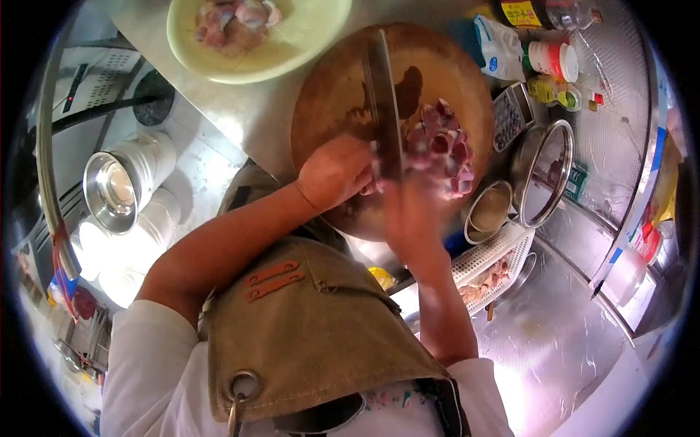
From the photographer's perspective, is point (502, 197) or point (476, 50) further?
point (502, 197)

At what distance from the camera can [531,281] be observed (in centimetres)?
110.4

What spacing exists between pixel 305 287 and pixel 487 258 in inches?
22.04

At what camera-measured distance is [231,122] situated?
12.33 inches

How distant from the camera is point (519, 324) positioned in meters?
1.100

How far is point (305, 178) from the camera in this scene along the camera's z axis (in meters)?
0.292

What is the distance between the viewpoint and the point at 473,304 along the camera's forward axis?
69.9cm

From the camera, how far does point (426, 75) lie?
0.309 m

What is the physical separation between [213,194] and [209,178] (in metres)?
0.107

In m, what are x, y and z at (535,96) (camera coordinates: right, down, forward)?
(0.539, -0.340, 0.421)

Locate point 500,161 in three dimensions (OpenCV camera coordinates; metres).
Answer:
(0.415, -0.143, 0.511)

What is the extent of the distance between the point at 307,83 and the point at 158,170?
2.863 feet

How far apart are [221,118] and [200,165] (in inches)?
34.14

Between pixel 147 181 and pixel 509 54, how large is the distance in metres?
1.234

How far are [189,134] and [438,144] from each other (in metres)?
1.082

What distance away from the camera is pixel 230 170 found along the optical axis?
3.423ft

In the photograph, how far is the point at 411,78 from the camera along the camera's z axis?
0.305m

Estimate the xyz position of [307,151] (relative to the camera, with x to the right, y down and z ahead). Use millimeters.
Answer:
(-66, -93, 326)

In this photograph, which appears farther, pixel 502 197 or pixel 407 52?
pixel 502 197

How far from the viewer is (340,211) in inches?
15.37
